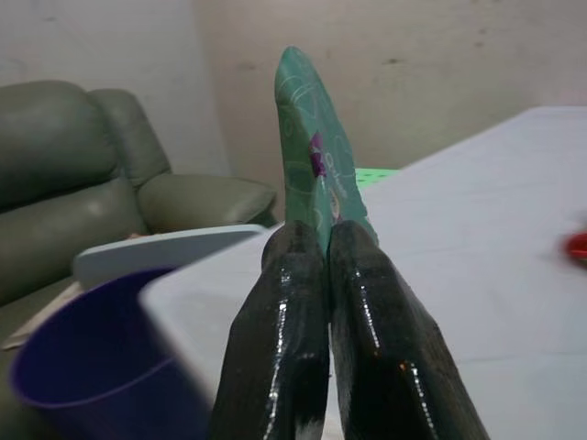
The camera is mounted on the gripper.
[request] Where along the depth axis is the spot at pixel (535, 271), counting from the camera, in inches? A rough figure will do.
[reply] around 10 in
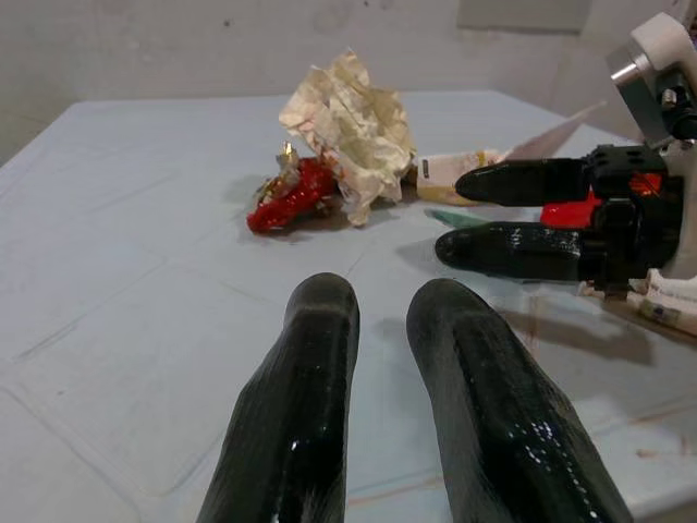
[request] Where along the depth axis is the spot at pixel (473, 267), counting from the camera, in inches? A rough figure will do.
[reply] around 8 in
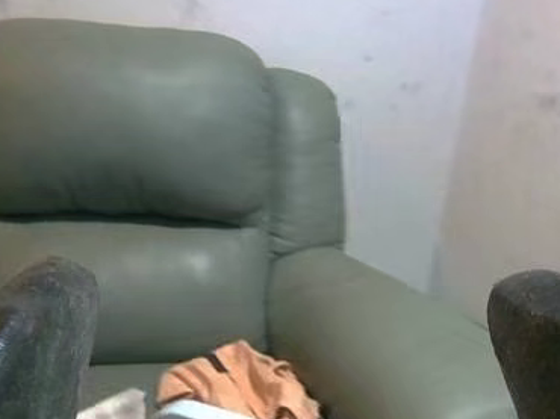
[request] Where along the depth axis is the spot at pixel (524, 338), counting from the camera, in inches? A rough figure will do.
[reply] around 4 in
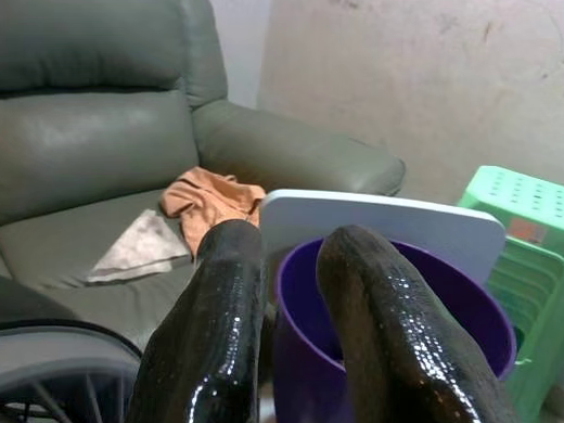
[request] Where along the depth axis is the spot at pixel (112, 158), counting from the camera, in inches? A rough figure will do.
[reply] around 38 in
